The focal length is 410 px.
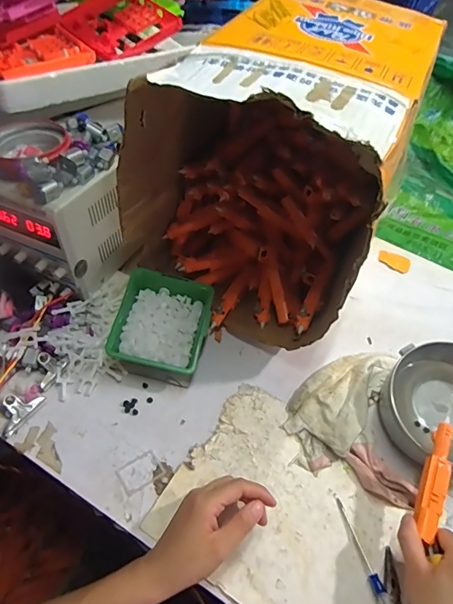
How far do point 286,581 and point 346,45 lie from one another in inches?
21.42

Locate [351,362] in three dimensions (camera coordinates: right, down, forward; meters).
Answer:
(0.168, 0.082, 0.554)

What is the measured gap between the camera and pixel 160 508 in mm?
421

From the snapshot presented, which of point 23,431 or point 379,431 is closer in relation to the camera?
point 23,431

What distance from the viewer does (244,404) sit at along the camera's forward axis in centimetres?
50.8

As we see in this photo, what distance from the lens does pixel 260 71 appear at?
0.382 meters

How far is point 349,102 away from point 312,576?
1.451 ft

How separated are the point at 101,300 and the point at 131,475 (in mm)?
236

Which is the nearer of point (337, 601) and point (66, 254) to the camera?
point (337, 601)

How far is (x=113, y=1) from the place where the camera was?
68.3 centimetres

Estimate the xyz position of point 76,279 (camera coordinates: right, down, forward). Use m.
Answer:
(-0.189, -0.029, 0.522)

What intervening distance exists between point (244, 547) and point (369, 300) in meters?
0.393

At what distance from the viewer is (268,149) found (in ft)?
1.983

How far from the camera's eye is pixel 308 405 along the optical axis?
0.503m

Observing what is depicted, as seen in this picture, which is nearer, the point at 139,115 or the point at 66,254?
the point at 139,115

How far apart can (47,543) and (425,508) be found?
0.693 m

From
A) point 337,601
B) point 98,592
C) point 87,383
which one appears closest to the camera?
point 98,592

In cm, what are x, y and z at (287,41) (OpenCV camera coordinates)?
(6.2, -26.7, 43.0)

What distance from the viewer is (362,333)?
0.601 metres

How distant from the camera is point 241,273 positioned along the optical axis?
1.989ft

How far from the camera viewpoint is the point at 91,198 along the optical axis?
1.621ft

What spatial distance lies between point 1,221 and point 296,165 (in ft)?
1.312

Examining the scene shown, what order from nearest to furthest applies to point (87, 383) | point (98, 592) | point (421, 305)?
point (98, 592), point (87, 383), point (421, 305)
